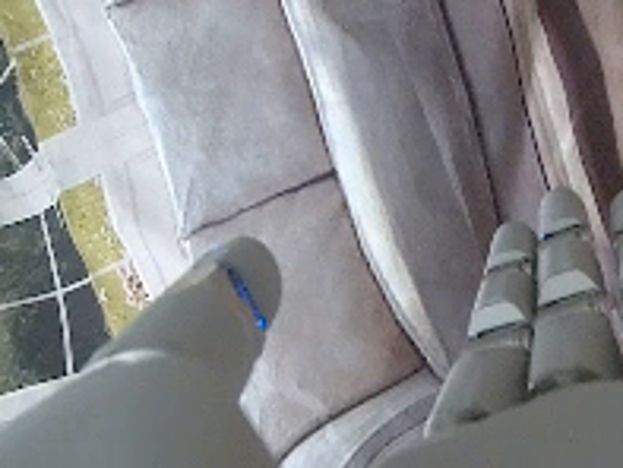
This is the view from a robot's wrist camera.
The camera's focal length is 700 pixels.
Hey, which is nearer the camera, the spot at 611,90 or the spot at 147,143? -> The spot at 611,90.
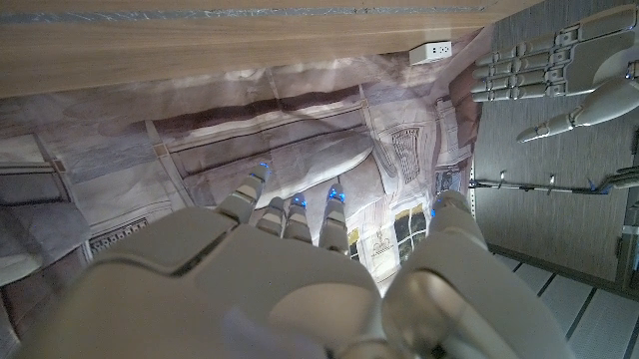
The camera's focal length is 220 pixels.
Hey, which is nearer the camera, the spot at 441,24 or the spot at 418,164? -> The spot at 441,24.
